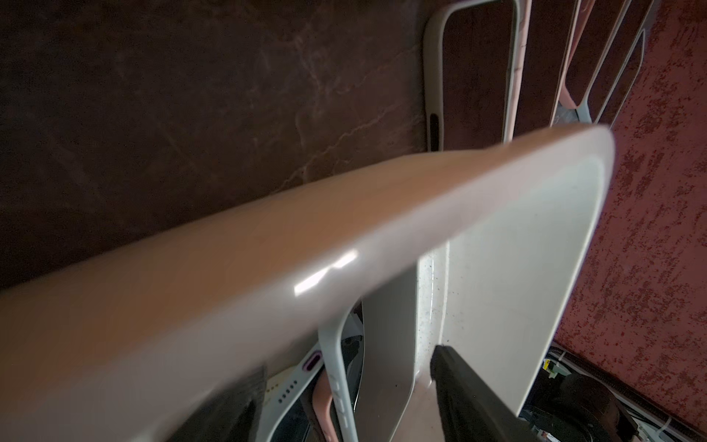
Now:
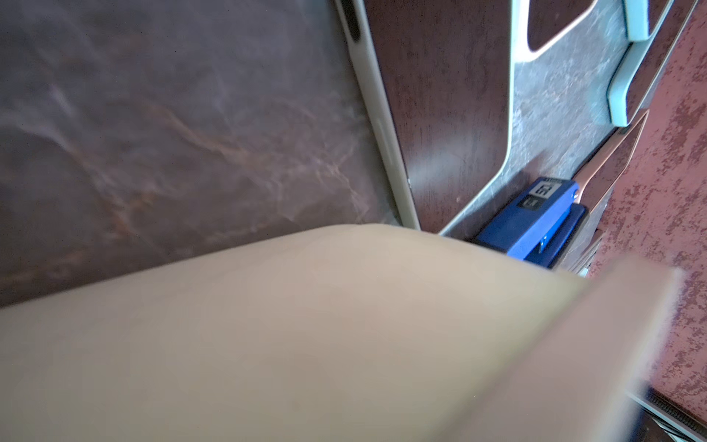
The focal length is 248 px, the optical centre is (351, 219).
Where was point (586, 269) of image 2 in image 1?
hidden
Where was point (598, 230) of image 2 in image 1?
hidden
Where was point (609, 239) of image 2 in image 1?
hidden
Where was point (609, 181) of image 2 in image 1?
hidden
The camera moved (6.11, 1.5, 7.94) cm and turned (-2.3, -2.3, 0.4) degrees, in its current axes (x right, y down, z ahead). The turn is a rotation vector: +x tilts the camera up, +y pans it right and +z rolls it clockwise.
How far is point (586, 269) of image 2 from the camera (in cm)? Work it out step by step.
In image 1: hidden, so can't triangulate
Estimated depth: about 46.3 cm
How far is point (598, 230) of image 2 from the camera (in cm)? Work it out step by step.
In image 1: hidden, so can't triangulate
Estimated depth: about 44.8 cm
